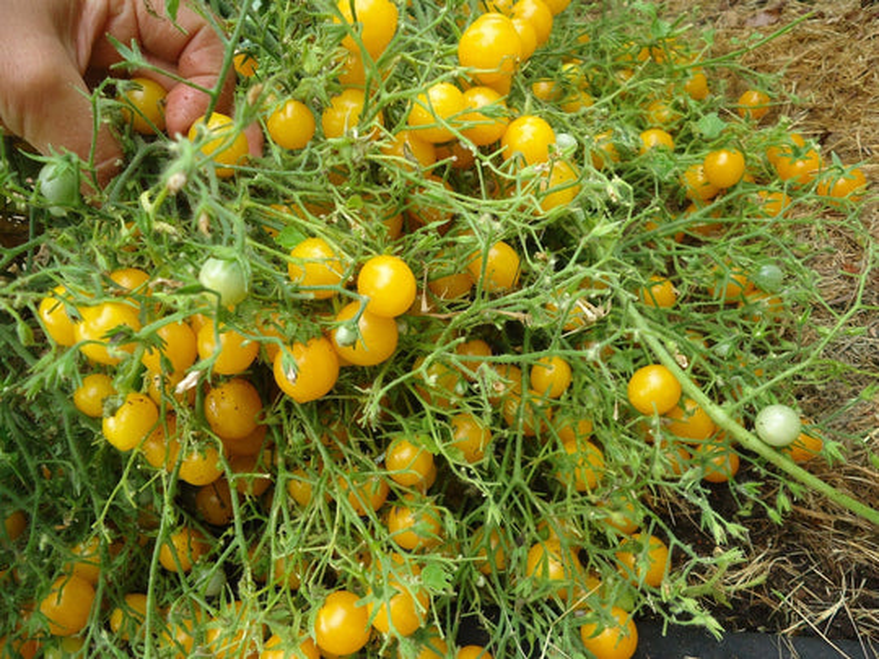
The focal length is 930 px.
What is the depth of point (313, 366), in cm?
28.1
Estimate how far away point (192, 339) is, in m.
0.289
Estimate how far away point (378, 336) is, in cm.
28.7
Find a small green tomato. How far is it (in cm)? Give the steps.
Pixel: (59, 186)
Edges: (56, 161), (62, 213)
Apparent size = √((62 − 56)² + (213 − 161)²) = 52 px
Physical size ≈ 1.6 cm
Distance from the camera = focal length × physical size ÷ apparent size = 930 × 1.6 ÷ 52 = 28.6 cm
